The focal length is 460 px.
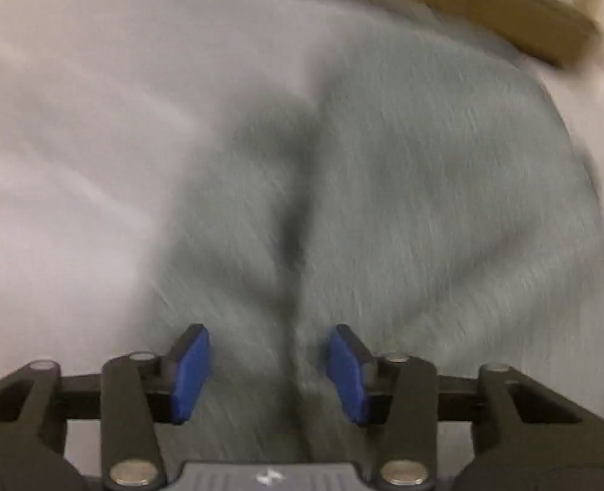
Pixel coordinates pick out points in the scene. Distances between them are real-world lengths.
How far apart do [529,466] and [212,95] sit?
10.84 inches

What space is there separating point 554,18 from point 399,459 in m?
1.899

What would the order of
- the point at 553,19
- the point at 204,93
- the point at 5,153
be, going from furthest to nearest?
1. the point at 553,19
2. the point at 204,93
3. the point at 5,153

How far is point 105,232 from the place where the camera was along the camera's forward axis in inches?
7.90

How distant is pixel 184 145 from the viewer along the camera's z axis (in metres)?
0.248

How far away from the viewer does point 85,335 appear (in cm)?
16.9

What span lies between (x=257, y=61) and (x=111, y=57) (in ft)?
0.354

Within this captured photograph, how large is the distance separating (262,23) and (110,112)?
0.184m

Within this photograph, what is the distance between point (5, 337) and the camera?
15.6 centimetres

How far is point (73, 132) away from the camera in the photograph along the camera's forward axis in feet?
0.755

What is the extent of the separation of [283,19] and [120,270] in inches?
11.70

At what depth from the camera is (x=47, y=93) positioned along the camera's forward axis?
0.243m

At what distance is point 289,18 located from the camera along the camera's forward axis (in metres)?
0.387

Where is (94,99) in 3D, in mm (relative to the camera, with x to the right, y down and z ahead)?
(-126, -89, 250)

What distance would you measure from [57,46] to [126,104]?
0.300 ft

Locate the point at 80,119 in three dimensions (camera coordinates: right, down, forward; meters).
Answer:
(-0.127, -0.073, 0.237)

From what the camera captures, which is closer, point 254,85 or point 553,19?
point 254,85

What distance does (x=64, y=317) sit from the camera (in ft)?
0.558

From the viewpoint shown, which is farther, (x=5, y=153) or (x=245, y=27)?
(x=245, y=27)

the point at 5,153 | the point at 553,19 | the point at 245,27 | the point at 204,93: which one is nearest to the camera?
the point at 5,153

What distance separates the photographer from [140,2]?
1.112 feet

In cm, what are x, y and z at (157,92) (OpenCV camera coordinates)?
(-9.1, -9.7, 27.0)
